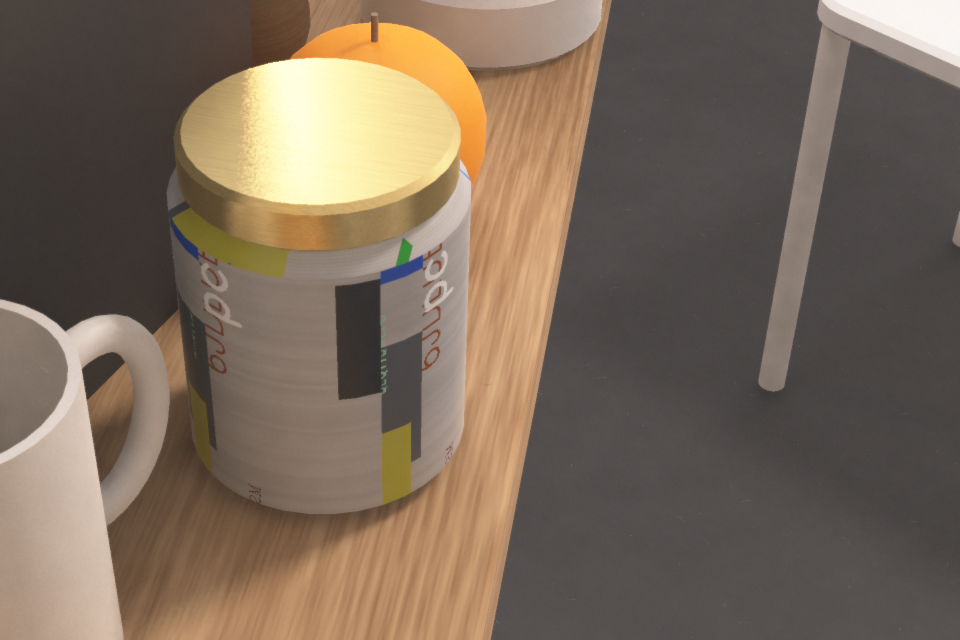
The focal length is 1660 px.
Tell me which of the mug at <62, 471> and the spot at <741, 398> sits nearer to the lens.
the mug at <62, 471>
The jar at <322, 282> to the spot at <598, 118>, how far?
The distance is about 1787 mm.
Can you estimate how far the mug at <62, 471> is from the spot at <362, 547>?
About 120 mm.
Where along the depth axis is the jar at <322, 282>, counting from the camera?
433 mm from the camera.
Measure the straight-line distance from the spot at <170, 204> to the spot at <731, 224>.
They're about 1606 mm apart.
What's the camera's distance to the spot at <170, 204>?
It's roughly 455 mm from the lens.
